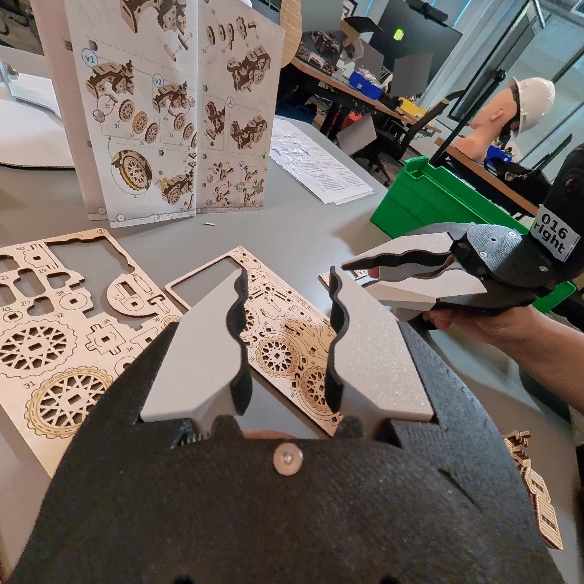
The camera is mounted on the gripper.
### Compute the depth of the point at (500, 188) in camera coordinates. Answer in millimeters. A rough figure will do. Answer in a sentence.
From where the picture was taken, the point at (500, 188) is about 1270 millimeters away.

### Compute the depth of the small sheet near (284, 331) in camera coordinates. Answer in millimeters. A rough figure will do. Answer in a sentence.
From where the picture was taken, the small sheet near (284, 331) is about 204 millimeters away.

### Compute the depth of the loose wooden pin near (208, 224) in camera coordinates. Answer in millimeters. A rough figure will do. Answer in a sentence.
From where the picture was taken, the loose wooden pin near (208, 224) is about 249 millimeters away.

